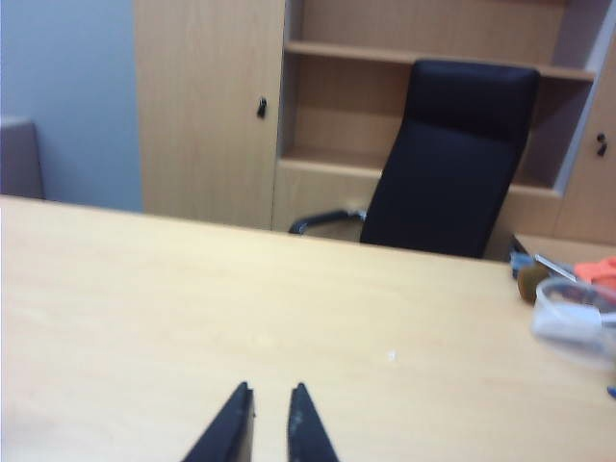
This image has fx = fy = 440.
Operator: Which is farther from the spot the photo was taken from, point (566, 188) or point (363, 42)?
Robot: Point (363, 42)
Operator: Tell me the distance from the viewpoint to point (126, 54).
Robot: 2167 millimetres
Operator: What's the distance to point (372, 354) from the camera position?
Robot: 638 millimetres
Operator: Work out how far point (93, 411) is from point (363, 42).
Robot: 1823 millimetres
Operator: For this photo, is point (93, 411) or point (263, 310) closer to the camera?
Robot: Point (93, 411)
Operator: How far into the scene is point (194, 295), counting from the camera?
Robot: 743 millimetres
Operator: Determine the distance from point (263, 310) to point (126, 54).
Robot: 1946 millimetres
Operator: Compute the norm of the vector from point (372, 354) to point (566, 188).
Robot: 1335 millimetres
